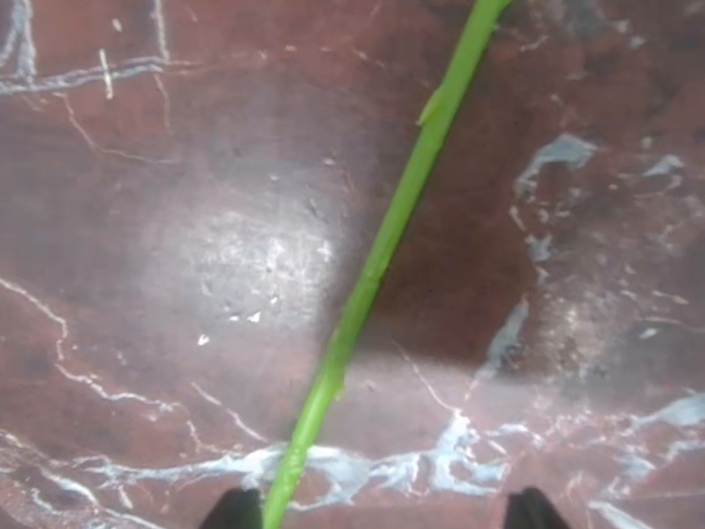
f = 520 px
The picture puts the spot at pixel x=362, y=260 at a depth of 12 centimeters.
The range from the camera to the spot at pixel x=306, y=165 is 11 centimeters.
The spot at pixel x=693, y=181 is at a depth of 10 centimeters.
Seen from the camera, the spot at pixel x=388, y=363 lies at a depth of 13 centimeters.
The additional distance from the camera to the spot at pixel x=83, y=190, beyond the spot at pixel x=452, y=115, is 2 centimeters.
The spot at pixel x=290, y=132 lies at roughly 11 centimeters from the camera.
